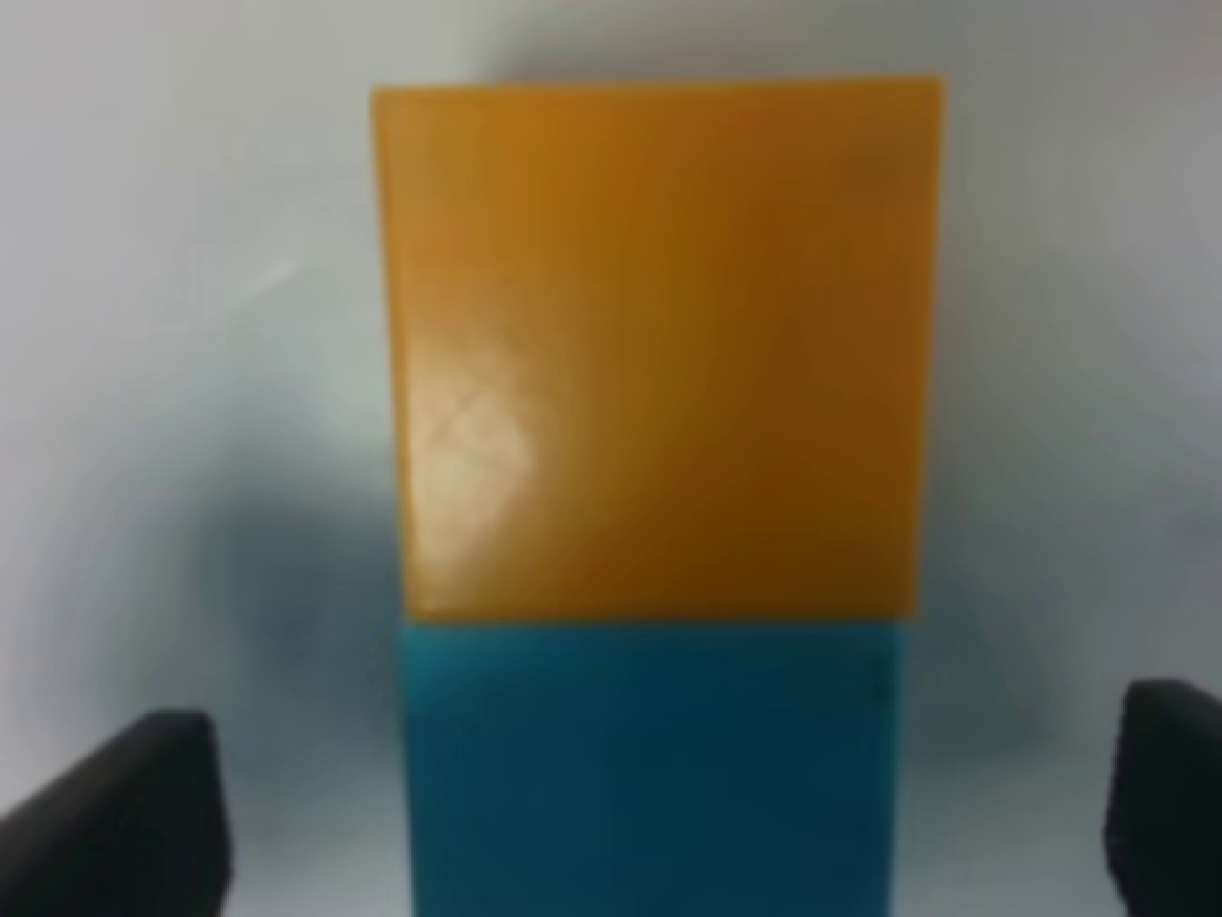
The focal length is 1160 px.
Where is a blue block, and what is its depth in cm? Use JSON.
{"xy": [650, 767], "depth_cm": 10.3}
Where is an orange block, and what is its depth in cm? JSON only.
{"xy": [659, 344], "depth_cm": 9.5}
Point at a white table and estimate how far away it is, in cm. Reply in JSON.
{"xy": [193, 287], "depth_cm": 13.0}
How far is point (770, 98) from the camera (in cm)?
9.1
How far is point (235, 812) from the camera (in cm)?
14.3
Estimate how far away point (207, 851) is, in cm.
11.5
